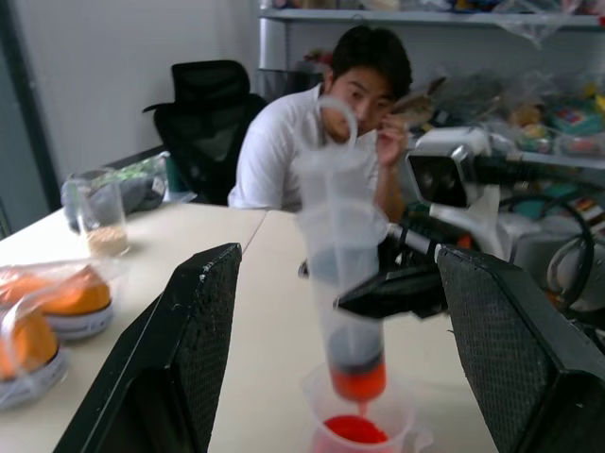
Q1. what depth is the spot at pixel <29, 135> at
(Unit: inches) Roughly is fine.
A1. 35 inches

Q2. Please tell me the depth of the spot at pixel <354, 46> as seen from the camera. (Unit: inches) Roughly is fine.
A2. 34 inches

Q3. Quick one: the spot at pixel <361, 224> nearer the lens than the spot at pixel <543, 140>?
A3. Yes

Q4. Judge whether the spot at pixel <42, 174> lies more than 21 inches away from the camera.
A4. Yes

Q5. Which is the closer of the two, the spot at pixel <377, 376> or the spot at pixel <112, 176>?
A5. The spot at pixel <377, 376>

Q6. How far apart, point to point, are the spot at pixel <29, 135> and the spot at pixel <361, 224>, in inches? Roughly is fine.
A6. 40 inches

